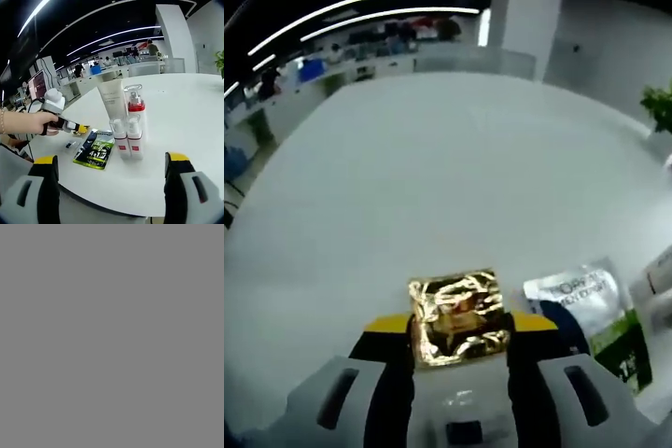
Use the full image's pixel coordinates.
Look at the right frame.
**Depth reading at the white table at (417,186)? I need it in mm. A rough figure will do.**
210

**What is the direct line distance between the crinkled gold packet at (455,316) and the white table at (417,186)? I need it in mm. A rough figure will do.**
140

**depth of the crinkled gold packet at (455,316)
I need it in mm. A rough figure will do.**
120

**How distant is pixel (575,258) from the green-and-white sachet at (593,313)? I need it in mm. A rough figure will do.**
56

**Quick check: how far is pixel (550,162) from pixel (293,314)? I need it in mm. A rough figure will do.**
353

**Quick check: how far is pixel (367,81) from pixel (452,136)? I need it in mm. A rough figure will do.**
687

